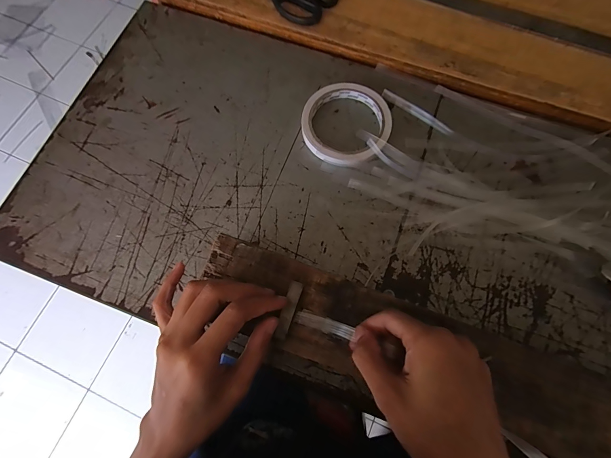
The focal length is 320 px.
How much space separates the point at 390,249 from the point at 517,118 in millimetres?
213

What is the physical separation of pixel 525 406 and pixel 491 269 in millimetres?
119

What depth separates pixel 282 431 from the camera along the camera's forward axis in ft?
1.348

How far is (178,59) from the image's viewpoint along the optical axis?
0.380 metres

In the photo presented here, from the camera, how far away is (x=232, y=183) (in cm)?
33.5

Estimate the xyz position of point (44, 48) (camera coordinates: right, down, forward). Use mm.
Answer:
(-1217, -843, 1482)

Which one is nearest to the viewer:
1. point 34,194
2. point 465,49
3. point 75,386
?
point 34,194

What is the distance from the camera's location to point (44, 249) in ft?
1.033

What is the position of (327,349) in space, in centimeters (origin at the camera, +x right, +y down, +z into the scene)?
(1.7, 9.2, 24.3)

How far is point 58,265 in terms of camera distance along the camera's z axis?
1.020 feet

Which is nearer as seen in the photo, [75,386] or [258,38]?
[258,38]

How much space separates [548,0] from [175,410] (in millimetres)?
579

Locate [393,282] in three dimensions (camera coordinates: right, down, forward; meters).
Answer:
(0.084, 0.051, 0.303)

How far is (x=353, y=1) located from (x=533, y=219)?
1.068 ft

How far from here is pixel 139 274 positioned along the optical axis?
1.014 ft

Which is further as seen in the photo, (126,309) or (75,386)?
(75,386)

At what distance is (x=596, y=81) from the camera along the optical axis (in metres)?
0.352

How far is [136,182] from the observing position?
33.5 centimetres

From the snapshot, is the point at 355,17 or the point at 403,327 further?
the point at 355,17

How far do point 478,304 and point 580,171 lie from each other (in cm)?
18.4

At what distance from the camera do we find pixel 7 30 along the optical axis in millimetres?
1509

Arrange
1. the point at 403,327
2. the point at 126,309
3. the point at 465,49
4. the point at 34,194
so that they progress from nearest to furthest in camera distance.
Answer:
the point at 403,327 < the point at 126,309 < the point at 34,194 < the point at 465,49

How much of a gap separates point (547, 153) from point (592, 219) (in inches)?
3.14
